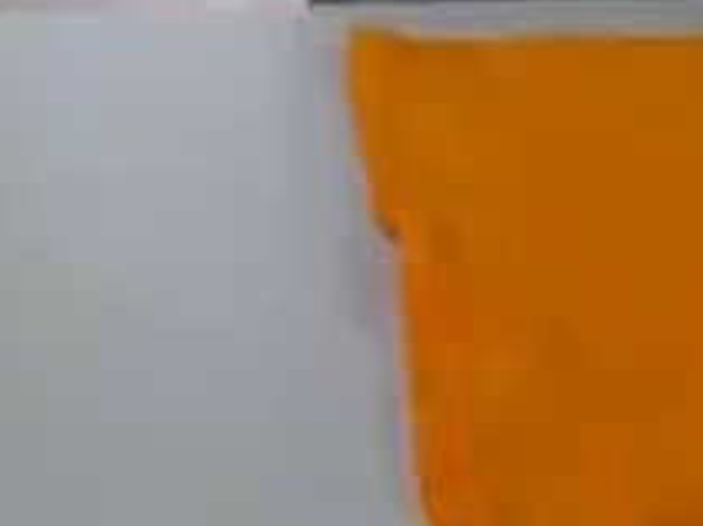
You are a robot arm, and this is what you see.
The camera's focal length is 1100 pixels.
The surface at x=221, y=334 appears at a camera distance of 0.364 m.
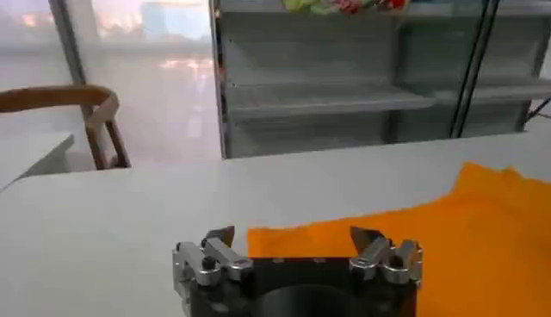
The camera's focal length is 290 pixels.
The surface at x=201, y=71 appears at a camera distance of 1.517 m.
